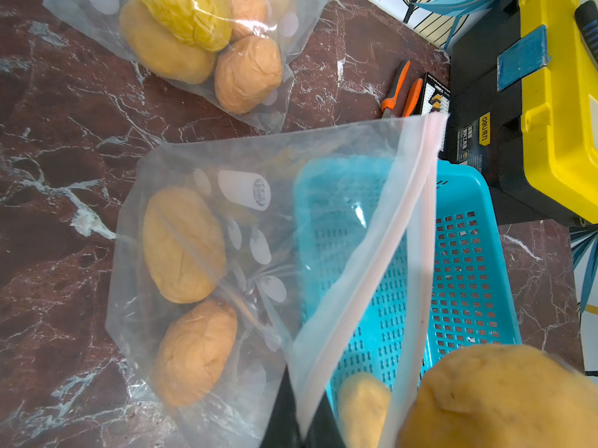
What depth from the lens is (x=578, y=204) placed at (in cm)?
31.6

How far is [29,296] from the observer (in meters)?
0.22

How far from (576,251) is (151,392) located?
0.88 meters

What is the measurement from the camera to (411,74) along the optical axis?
456 millimetres

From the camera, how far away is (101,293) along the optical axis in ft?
0.77

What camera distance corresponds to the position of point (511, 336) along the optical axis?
289mm

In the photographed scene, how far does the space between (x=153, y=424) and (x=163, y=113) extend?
0.29 m

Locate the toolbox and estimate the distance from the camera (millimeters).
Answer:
(564, 135), 281 millimeters

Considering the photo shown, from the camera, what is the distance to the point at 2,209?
0.22 m

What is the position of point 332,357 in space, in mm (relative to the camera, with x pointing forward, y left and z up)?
(80, -11, -40)

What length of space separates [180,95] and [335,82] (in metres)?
0.22

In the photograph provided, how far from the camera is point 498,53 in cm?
38.7

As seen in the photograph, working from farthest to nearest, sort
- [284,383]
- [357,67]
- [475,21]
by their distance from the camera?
1. [475,21]
2. [357,67]
3. [284,383]

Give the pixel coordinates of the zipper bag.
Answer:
(191, 162)

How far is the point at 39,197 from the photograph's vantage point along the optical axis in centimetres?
22.8

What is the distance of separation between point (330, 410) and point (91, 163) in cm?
29.7

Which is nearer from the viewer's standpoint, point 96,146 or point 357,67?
point 96,146

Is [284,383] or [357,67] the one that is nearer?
[284,383]

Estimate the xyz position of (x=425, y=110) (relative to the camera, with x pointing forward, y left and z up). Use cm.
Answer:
(42.7, -21.6, 18.2)
